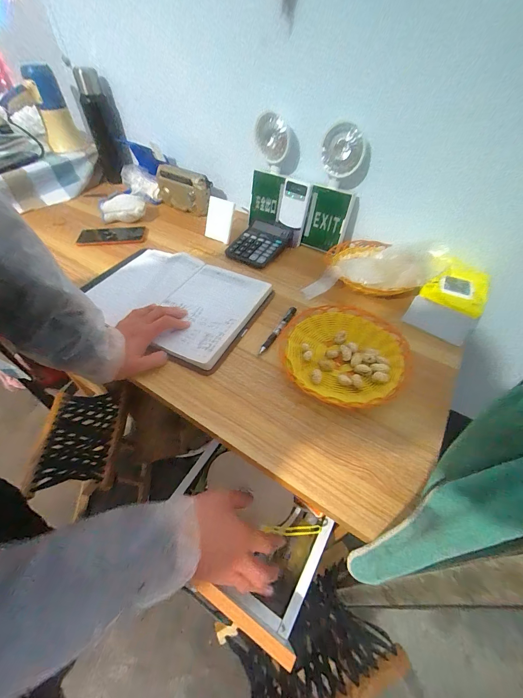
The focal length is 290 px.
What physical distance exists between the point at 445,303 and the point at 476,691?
1.010 meters

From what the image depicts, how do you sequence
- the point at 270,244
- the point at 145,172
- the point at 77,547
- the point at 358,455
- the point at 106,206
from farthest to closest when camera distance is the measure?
1. the point at 145,172
2. the point at 106,206
3. the point at 270,244
4. the point at 358,455
5. the point at 77,547

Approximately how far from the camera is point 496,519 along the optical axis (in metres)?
0.186

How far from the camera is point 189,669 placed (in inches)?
30.92

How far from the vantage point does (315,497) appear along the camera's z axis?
35.7 cm

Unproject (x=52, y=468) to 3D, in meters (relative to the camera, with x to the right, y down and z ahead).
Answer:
(-0.574, 0.328, 0.790)

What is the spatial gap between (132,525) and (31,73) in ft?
4.128

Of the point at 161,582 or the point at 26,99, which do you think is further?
the point at 26,99

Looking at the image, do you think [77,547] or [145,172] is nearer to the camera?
[77,547]

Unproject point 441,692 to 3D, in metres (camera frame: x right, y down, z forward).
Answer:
(0.465, 0.888, 0.745)

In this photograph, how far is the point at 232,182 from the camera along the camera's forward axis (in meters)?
0.803

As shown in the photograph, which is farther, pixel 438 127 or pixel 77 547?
pixel 438 127

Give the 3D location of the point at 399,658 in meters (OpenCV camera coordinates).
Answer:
(0.264, 0.593, 0.551)

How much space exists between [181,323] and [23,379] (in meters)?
0.915

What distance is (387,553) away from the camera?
0.974 ft

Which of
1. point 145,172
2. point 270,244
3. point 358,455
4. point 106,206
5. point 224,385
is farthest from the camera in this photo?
point 145,172

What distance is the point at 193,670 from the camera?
784 mm

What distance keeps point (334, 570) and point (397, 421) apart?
0.449 m

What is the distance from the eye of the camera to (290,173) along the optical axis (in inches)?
27.34

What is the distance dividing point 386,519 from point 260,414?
20.5cm

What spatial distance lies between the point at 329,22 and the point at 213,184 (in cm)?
54.6

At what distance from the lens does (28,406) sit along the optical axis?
1.535 m

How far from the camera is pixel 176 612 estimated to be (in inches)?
33.41
